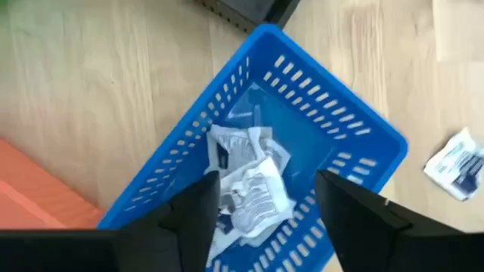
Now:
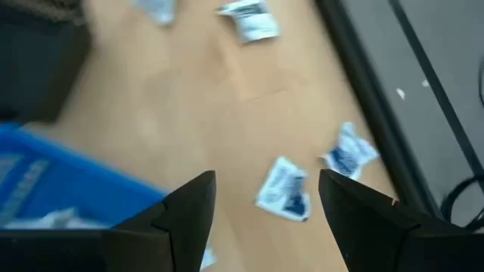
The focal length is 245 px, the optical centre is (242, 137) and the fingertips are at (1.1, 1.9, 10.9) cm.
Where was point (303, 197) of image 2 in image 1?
[474, 176]
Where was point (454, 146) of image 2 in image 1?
out of view
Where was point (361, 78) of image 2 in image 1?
out of view
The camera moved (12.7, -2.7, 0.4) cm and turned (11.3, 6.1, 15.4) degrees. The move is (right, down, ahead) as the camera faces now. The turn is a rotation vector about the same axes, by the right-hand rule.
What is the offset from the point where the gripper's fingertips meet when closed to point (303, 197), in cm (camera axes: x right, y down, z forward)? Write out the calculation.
Same point in image 1: (474, 176)
Lens distortion: small
Corrected for the turn = (474, 176) rotated by (-11.3, -6.1, -15.4) degrees = (442, 164)
Shift in x = 442 - 303 = 139 px
Pixels from centre = 442 - 242 = 200 px
Depth = (focal length * move right - pixels from centre * move ahead) / shift = (245 * 12.7 - 200 * 0.4) / 139 = (3111.5 - 80) / 139 = 3031.5 / 139 = 21.8 cm
Right of the camera = (x - centre x) * depth / focal length = (303 - 242) * 21.8 / 245 = 5.4 cm
Down from the camera = (y - centre y) * depth / focal length = (197 - 137) * 21.8 / 245 = 5.3 cm
From the fingertips = (right, down, depth) - fingertips = (5.4, 5.3, 21.8) - (1.1, 1.9, 10.9) = (4.3, 3.4, 10.9) cm
Would closing now pinch that exact spot? no
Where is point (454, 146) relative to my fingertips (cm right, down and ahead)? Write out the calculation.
Same point in image 1: out of view, so can't triangulate
Estimated depth ≈ 26.3 cm
Right of the camera ≈ 23.0 cm
Down from the camera ≈ 1.0 cm
From the fingertips = (right, down, depth) - fingertips = (23.0, 1.0, 26.3) - (1.1, 1.9, 10.9) = (21.9, -0.9, 15.4) cm
Would closing now pinch that exact spot? no
